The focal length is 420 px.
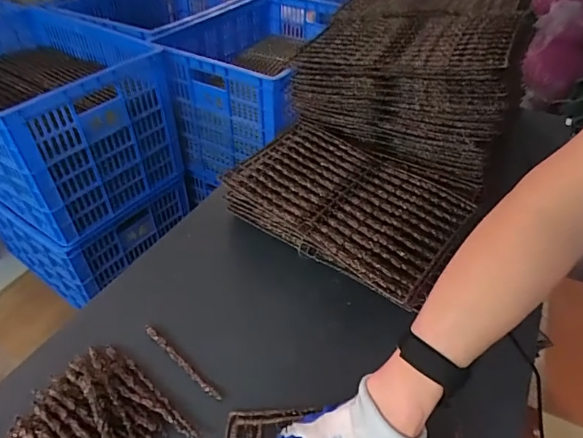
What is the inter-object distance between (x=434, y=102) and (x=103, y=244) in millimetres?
1005

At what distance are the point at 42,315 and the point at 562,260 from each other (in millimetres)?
1562

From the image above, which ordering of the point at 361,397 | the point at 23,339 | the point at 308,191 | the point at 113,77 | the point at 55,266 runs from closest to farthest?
the point at 361,397 → the point at 308,191 → the point at 113,77 → the point at 55,266 → the point at 23,339

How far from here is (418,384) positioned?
0.381m

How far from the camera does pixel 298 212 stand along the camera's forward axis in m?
0.646

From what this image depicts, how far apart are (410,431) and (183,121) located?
1.121 metres

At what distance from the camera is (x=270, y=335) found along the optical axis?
2.141 feet

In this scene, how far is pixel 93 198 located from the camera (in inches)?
44.93

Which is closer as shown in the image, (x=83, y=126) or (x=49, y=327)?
(x=83, y=126)

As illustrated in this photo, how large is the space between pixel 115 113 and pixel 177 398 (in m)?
0.805

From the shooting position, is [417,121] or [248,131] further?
[248,131]

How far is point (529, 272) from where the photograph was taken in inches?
14.11

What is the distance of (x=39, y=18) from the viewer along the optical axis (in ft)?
4.034

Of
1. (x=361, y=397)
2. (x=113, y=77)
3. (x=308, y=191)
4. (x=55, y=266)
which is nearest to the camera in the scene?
(x=361, y=397)

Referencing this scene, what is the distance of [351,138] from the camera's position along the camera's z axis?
31.69 inches

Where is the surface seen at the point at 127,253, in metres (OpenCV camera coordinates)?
(-0.519, 0.108, 1.329)

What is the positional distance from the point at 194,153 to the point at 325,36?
68.5 cm

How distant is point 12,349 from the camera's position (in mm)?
1358

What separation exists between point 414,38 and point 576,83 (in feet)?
6.674

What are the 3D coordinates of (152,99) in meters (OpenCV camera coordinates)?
(-0.378, -0.326, 1.142)

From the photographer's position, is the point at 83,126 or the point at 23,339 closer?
the point at 83,126

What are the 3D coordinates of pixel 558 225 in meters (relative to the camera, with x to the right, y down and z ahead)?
(0.217, 0.005, 0.341)

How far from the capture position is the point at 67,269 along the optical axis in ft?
3.970
